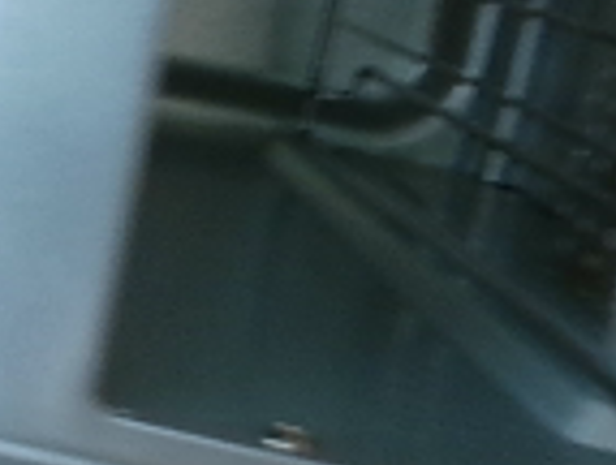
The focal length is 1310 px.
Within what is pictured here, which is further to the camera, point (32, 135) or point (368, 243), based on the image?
point (368, 243)

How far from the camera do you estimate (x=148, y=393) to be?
169mm

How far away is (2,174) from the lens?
151mm

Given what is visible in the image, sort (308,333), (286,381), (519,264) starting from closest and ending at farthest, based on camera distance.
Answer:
(286,381), (308,333), (519,264)

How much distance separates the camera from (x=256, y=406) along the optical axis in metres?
0.17

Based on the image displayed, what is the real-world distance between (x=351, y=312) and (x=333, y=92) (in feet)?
0.51

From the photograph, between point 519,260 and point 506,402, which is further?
point 519,260

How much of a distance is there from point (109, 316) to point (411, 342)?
0.07 m

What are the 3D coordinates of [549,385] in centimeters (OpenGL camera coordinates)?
(3.7, -2.3, -20.7)

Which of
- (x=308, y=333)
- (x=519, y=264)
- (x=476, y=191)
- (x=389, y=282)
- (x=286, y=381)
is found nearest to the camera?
(x=286, y=381)

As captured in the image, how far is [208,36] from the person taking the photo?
36.6 cm

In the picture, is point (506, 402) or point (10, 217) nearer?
point (10, 217)

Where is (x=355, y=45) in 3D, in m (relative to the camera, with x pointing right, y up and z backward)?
(0.014, 0.054, -0.375)

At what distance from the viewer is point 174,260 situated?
23.3 centimetres

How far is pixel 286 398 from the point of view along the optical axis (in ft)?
0.59

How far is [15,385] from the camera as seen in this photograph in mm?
157

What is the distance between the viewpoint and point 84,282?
6.10 inches

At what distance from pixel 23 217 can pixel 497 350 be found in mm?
96

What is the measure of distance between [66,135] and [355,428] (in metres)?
0.06

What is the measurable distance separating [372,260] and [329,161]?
0.08m

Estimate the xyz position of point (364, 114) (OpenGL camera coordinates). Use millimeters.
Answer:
(16, 34, -372)

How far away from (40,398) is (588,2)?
22.2cm

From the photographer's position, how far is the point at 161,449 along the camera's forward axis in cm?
16.0
